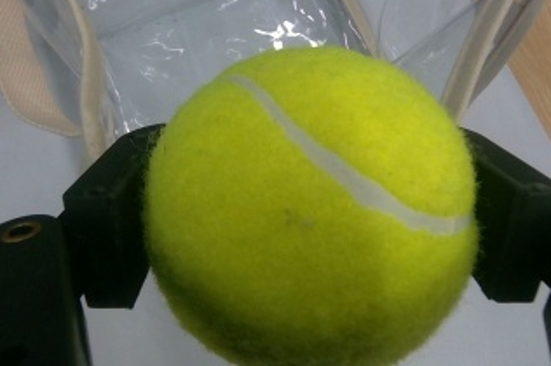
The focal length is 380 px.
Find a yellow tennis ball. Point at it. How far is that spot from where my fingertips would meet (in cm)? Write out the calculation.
Where the fingertips would meet: pixel (299, 178), depth ≈ 11.2 cm
Yellow tennis ball: pixel (311, 210), depth ≈ 6.2 cm
Forward = object depth - fingertip depth = 6.2 - 11.2 = -5.0 cm
Right of the fingertips ≈ -0.2 cm
Down from the fingertips ≈ 0.2 cm
Straight-line distance = sqrt(forward^2 + right^2 + down^2) = sqrt((-5.0)^2 + (-0.2)^2 + 0.2^2) = 5.0 cm
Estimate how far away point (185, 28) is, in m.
0.35
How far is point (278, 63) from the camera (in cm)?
7.6
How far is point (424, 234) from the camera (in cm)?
6.4
